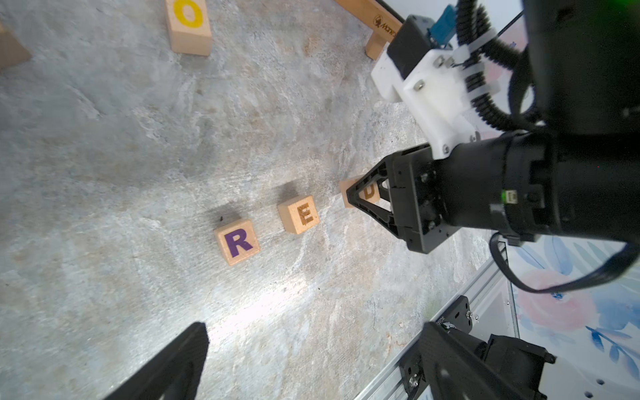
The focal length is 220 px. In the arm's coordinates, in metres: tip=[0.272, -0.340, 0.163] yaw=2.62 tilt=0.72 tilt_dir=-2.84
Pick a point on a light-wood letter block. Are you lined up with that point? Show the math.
Light-wood letter block: at (298, 214)
Going straight down, the gripper lands at: (237, 263)
Offset right in the image: about 0.052 m
Offset up in the image: about 0.045 m
Image right, in the arm's axes = (cos(yaw), sin(yaw)) = (cos(2.62), sin(2.62)) = (-0.867, 0.498)
Image up, in the arm's axes = (-sin(yaw), cos(yaw)) = (-0.498, -0.867)
Move = offset right * image right + offset up * image up = 0.052 * (-0.867, 0.498) + 0.045 * (-0.498, -0.867) = (-0.067, -0.013) m
New position = tip + move = (0.272, -0.340) + (-0.067, -0.013) = (0.205, -0.353) m
Length of the move = sqrt((-0.067)^2 + (-0.013)^2) = 0.068 m
Lined up (within 0.02 m)? 0.068 >= 0.02, so no
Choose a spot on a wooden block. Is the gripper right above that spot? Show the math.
Wooden block: at (236, 238)
Going straight down, the gripper lands at: (237, 263)
Offset right in the image: about -0.007 m
Offset up in the image: about 0.027 m
Image right, in the arm's axes = (cos(yaw), sin(yaw)) = (cos(2.62), sin(2.62)) = (-0.867, 0.498)
Image up, in the arm's axes = (-sin(yaw), cos(yaw)) = (-0.498, -0.867)
Move = offset right * image right + offset up * image up = -0.007 * (-0.867, 0.498) + 0.027 * (-0.498, -0.867) = (-0.007, -0.027) m
New position = tip + move = (0.272, -0.340) + (-0.007, -0.027) = (0.265, -0.367) m
Length of the move = sqrt((-0.007)^2 + (-0.027)^2) = 0.028 m
Lined up (within 0.02 m)? 0.028 >= 0.02, so no
